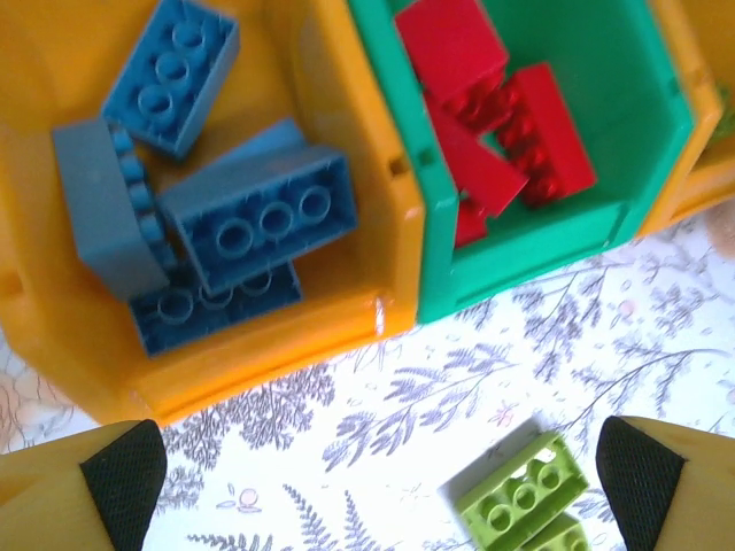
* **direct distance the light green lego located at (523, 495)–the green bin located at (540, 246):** 4.8 inches.
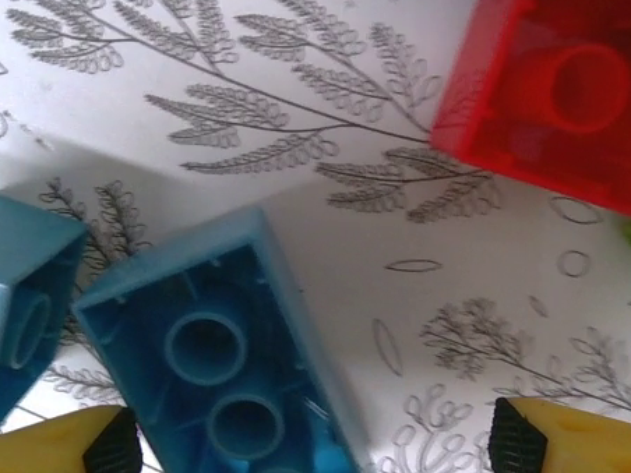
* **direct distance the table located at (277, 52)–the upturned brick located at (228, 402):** 2.5 inches.
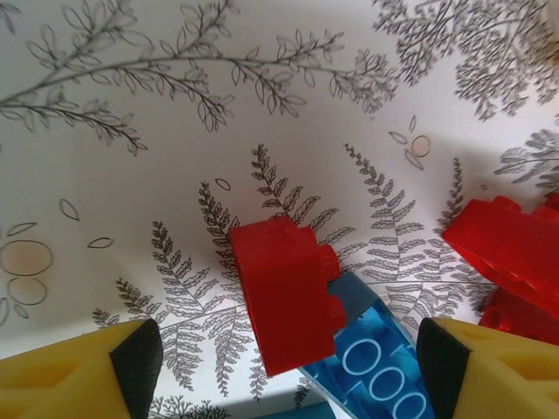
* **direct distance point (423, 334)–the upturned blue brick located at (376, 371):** 1.1 inches.
